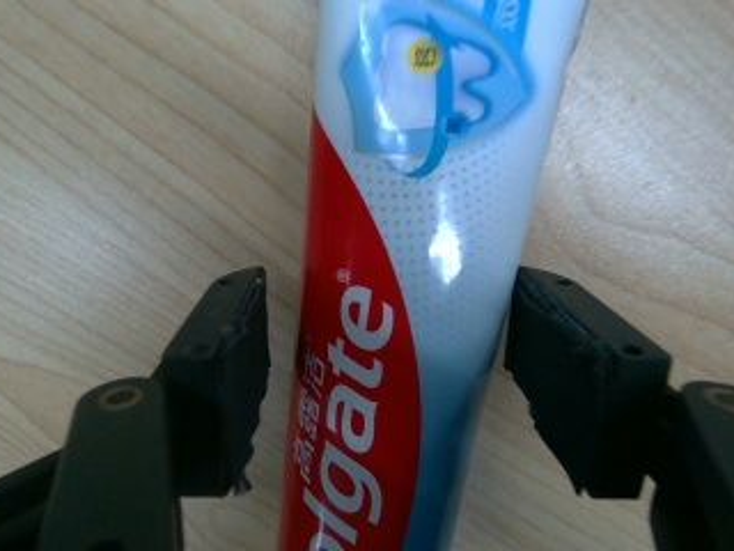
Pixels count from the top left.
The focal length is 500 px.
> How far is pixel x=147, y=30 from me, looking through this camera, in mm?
about 107 mm
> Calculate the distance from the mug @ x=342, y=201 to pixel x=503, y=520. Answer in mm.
I can't spot any mug.
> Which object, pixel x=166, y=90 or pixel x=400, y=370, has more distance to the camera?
pixel x=166, y=90
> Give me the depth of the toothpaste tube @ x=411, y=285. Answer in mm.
about 72 mm
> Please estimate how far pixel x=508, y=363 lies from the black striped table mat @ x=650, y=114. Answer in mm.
The camera can't see the black striped table mat from here.
